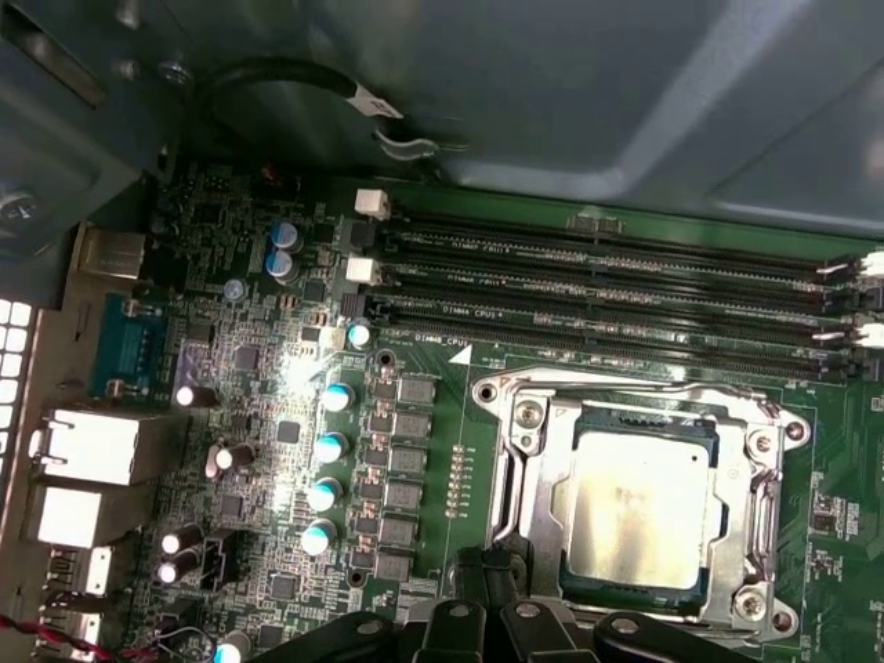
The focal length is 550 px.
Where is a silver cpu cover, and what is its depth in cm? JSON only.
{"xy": [655, 503], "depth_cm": 15.7}
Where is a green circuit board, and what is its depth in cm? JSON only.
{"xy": [216, 213], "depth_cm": 17.4}
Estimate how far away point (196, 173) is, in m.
0.17
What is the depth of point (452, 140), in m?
0.15
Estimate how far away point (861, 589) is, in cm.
16.1
